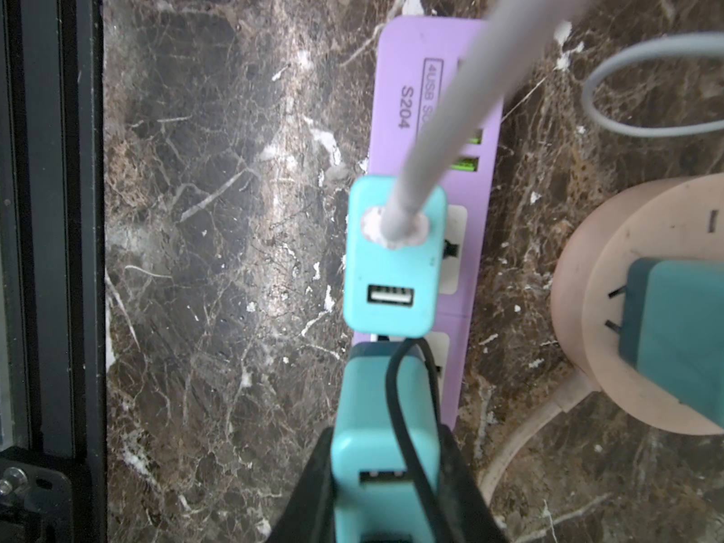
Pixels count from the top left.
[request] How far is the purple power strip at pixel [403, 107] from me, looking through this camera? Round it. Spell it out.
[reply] Eleven centimetres
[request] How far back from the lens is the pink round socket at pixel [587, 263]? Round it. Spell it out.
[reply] Twelve centimetres
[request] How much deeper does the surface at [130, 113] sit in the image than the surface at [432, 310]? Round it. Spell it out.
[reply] Nine centimetres
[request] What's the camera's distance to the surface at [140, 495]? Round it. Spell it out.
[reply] Twenty-one centimetres
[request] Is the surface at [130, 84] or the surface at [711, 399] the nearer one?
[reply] The surface at [711, 399]
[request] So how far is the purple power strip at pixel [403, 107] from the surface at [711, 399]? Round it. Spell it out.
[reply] Thirteen centimetres
